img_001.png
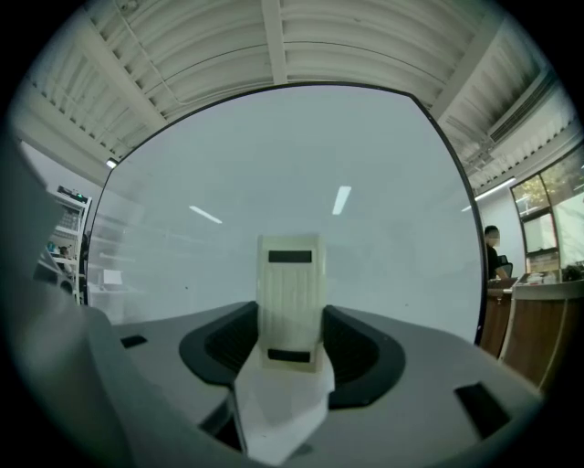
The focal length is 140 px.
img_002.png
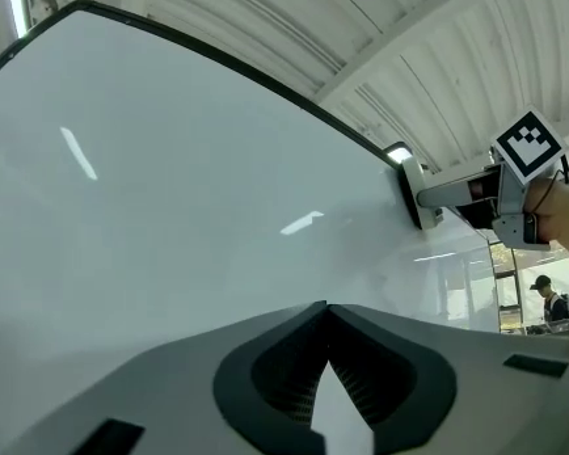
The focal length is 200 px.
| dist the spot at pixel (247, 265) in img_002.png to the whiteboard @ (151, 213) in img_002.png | 76 mm |
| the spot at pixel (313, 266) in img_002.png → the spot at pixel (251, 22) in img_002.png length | 1583 mm |
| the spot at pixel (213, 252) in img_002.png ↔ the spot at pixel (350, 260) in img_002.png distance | 131 mm |
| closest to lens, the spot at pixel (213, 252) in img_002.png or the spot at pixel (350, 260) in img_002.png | The spot at pixel (213, 252) in img_002.png |
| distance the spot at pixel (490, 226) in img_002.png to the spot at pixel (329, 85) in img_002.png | 1458 mm |
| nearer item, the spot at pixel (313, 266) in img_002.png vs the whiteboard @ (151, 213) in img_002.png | The whiteboard @ (151, 213) in img_002.png |
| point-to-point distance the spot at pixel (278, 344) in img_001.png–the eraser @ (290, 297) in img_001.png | 42 mm |
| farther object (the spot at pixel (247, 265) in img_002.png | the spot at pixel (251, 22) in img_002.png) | The spot at pixel (251, 22) in img_002.png |
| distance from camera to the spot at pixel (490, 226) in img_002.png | 192 mm |
